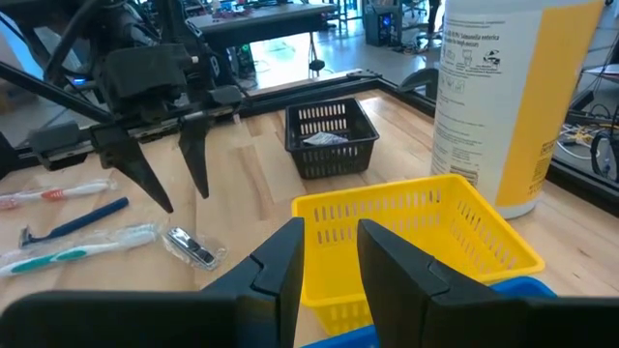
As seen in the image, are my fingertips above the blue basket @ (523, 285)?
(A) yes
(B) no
(A) yes
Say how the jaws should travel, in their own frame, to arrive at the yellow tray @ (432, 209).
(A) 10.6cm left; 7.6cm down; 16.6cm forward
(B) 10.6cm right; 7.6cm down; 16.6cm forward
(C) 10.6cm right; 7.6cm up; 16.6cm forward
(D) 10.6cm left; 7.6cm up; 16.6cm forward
(B) 10.6cm right; 7.6cm down; 16.6cm forward
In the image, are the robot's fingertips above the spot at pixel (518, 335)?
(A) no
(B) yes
(B) yes
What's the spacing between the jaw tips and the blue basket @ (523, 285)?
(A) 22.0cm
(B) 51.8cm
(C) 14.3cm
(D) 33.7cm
(C) 14.3cm
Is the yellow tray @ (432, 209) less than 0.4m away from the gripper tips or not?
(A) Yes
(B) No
(A) Yes
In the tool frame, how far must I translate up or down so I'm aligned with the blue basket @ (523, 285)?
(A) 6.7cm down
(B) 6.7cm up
(A) 6.7cm down
